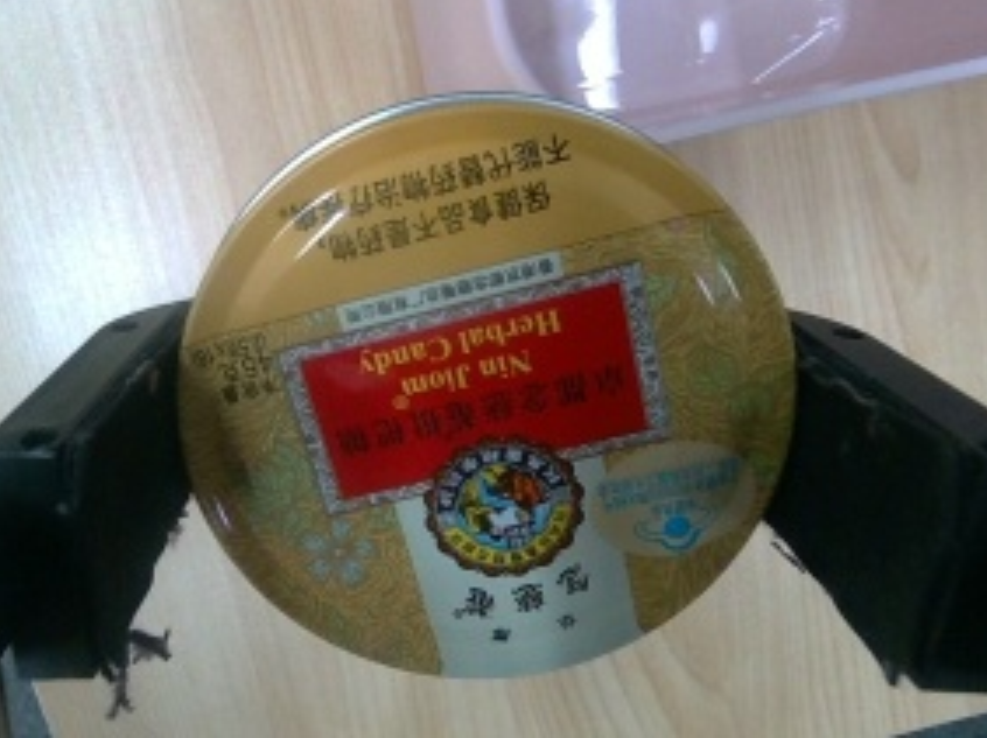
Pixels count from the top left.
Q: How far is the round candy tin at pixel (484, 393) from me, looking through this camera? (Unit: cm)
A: 8.1cm
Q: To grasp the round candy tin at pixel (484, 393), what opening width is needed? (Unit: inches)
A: 2.6in
